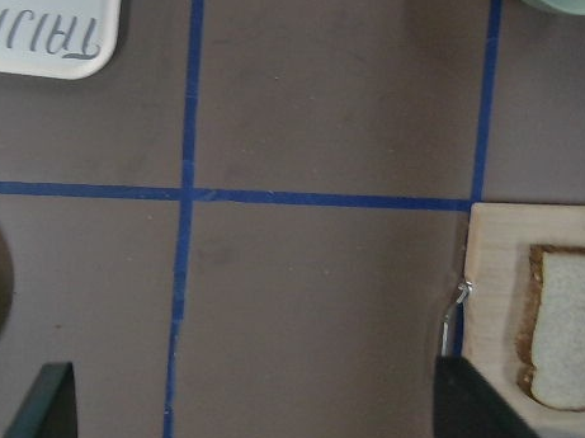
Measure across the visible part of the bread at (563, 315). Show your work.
Physical span ≈ 13.7 cm
Endpoints: (563, 248), (563, 409)
Apparent span = 409 - 248 = 161 px
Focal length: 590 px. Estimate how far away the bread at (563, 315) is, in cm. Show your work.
Distance = focal length × physical span / apparent span = 590 × 13.7 / 161 = 50.2 cm
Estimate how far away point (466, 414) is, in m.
0.13
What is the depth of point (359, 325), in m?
0.48
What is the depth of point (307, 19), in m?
0.46
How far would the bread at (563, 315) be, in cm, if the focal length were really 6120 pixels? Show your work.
Distance = focal length × physical span / apparent span = 6120 × 13.7 / 161 = 520.8 cm
